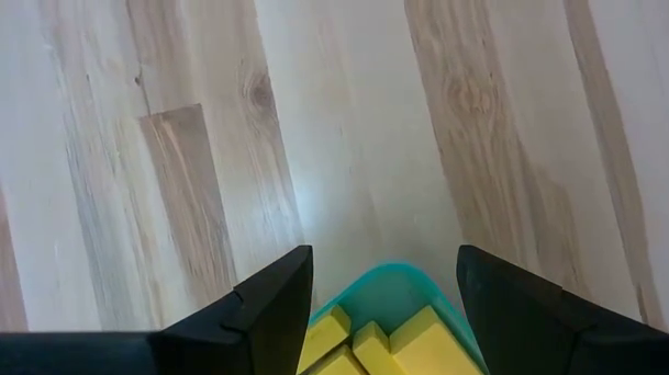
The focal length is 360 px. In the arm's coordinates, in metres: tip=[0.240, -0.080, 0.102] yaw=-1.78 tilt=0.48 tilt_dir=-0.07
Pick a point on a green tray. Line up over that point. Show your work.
Green tray: at (383, 287)
Where the gripper would land: (385, 256)
Offset right in the picture ≈ 0.000 m
Offset up in the picture ≈ -0.018 m
Picture right, in the arm's axes = (cos(yaw), sin(yaw)) = (cos(-1.78), sin(-1.78)) = (-0.208, -0.978)
Picture up, in the arm's axes = (-sin(yaw), cos(yaw)) = (0.978, -0.208)
Move = offset right · picture right + offset up · picture up = 0.000 · (-0.208, -0.978) + (-0.018) · (0.978, -0.208) = (-0.018, 0.004) m
New position = tip + move = (0.240, -0.080) + (-0.018, 0.004) = (0.222, -0.076) m
Distance to move = √((-0.018)² + 0.004²) = 0.018 m
Lined up before moving (within 0.02 m)? 0.018 < 0.02, so yes
